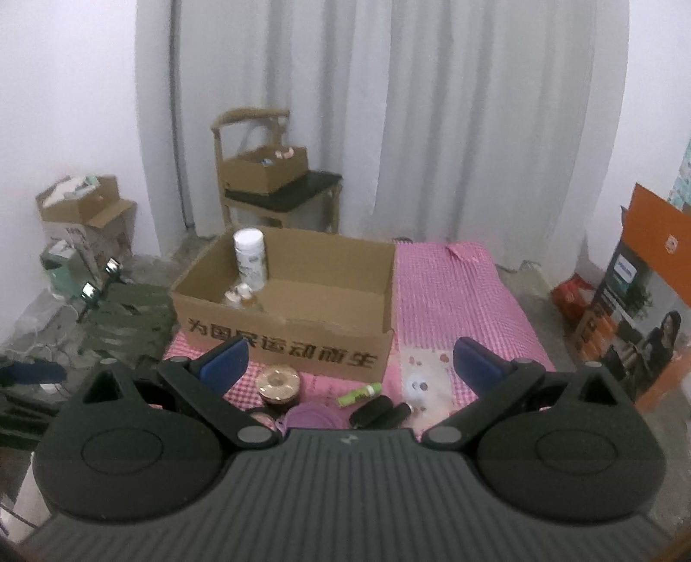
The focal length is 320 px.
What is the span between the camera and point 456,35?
106.6 cm

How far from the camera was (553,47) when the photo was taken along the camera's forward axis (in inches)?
39.18

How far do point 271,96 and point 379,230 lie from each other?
85.9cm

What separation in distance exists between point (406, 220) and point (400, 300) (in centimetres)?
107.5

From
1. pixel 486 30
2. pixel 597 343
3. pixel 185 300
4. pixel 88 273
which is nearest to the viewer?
pixel 185 300

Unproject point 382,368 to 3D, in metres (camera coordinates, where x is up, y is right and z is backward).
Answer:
(-0.138, 0.043, -0.417)

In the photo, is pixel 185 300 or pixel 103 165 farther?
pixel 103 165

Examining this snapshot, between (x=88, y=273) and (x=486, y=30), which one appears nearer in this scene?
(x=486, y=30)

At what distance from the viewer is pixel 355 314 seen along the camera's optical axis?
565mm

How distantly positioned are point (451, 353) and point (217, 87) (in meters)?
1.47

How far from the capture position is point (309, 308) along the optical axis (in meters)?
0.57

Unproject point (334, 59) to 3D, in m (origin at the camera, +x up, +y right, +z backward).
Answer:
(0.910, -0.066, -1.221)

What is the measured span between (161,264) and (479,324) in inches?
58.91

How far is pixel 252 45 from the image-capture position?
1.17 m

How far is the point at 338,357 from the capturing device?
0.42 m

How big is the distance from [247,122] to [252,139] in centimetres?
8.7

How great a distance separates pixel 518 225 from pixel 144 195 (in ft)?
6.12

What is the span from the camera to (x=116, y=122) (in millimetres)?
1096

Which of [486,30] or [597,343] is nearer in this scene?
[597,343]

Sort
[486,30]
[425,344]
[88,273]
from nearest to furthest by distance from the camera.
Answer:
[425,344]
[486,30]
[88,273]

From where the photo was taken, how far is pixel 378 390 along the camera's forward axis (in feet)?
1.39

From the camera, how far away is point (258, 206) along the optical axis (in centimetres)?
112.9

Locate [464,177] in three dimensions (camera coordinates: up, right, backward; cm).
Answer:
(41.9, 54.8, -144.4)
